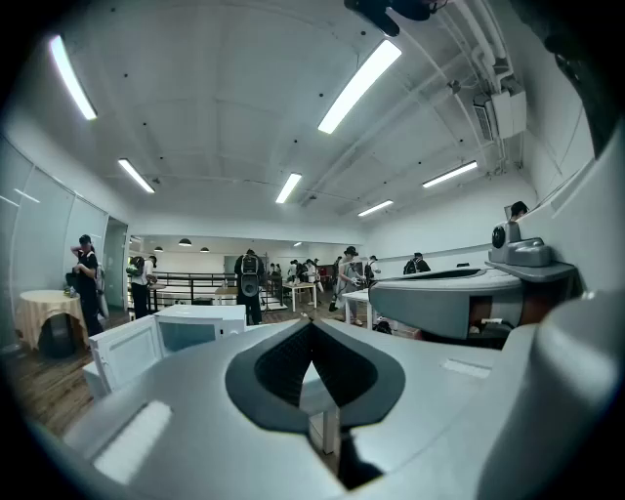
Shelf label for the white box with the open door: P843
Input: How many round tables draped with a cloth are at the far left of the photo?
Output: There is one round table draped with a cloth.
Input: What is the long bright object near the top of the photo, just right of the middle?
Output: A ceiling light
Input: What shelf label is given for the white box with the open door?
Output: The shelf label for the white box is P843.
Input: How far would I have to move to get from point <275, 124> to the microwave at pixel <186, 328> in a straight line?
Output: I'd say 3.03 m.
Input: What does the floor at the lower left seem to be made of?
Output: The floor seems to be made of wood or wood-look boards.
